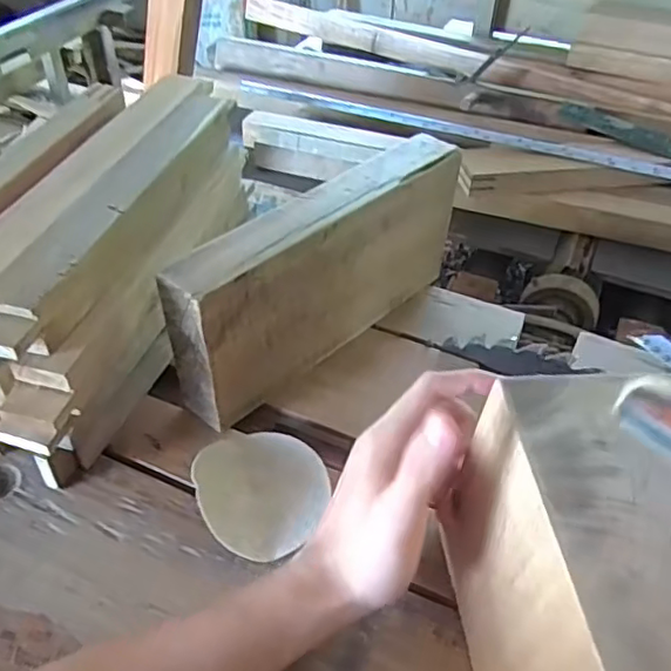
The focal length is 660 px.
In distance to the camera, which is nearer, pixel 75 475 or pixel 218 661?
pixel 218 661

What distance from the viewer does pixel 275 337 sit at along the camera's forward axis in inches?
18.25

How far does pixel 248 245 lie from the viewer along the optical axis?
42.5 centimetres

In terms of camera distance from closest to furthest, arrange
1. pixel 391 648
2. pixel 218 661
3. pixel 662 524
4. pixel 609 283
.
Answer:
pixel 662 524, pixel 218 661, pixel 391 648, pixel 609 283

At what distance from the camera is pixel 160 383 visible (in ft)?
1.673

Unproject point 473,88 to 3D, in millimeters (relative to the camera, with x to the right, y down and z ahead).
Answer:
(206, -369, 989)

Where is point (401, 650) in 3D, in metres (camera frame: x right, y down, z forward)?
(0.037, 0.177, 0.372)

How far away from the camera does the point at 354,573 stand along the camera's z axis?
32.1 centimetres

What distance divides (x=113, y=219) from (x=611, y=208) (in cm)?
61.2

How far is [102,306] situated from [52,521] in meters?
0.142

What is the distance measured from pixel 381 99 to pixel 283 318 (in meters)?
0.704

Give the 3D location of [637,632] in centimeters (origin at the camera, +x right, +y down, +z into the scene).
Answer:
(11.0, 10.8, 24.1)

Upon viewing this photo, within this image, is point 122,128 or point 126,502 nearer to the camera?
point 126,502

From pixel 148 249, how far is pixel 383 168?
0.186 m

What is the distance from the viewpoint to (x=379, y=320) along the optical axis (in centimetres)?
57.4

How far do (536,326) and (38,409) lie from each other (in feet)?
1.679

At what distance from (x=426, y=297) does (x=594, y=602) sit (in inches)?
14.78

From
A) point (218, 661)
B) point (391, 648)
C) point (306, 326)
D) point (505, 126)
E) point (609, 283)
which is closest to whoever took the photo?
point (218, 661)

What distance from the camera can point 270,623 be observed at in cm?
31.7

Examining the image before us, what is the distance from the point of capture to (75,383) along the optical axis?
38.4cm

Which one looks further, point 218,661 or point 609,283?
point 609,283

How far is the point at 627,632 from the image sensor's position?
0.242 metres

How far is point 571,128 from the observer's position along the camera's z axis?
0.915 m
